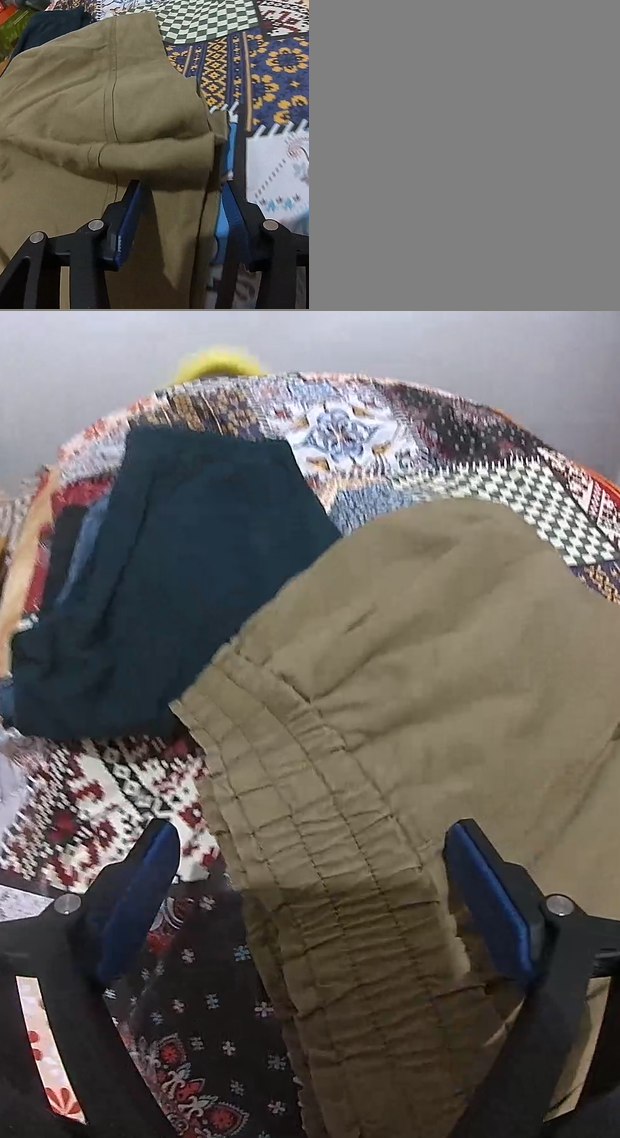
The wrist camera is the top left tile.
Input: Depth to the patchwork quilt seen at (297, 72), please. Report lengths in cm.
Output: 13.2 cm
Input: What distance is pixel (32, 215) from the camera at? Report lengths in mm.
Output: 129 mm
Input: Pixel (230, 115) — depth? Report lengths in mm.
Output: 155 mm
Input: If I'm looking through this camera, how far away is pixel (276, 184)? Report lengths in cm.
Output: 10.1 cm
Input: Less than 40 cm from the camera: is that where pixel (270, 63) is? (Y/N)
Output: Y
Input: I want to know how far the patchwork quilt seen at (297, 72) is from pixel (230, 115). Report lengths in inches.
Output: 2.9 in
